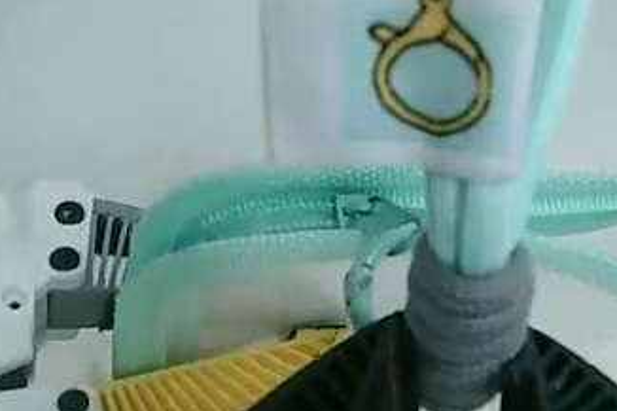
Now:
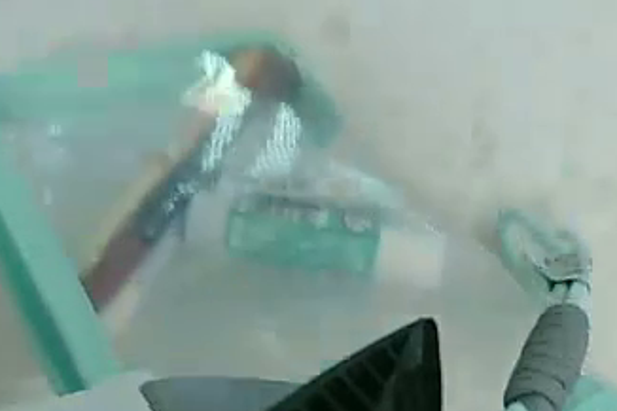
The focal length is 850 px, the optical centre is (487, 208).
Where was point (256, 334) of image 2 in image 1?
hidden
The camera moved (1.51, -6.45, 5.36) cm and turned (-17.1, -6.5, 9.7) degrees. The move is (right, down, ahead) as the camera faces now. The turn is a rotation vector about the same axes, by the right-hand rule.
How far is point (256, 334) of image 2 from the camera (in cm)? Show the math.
Match in image 1: hidden, so can't triangulate
Estimated depth ~ 31.4 cm
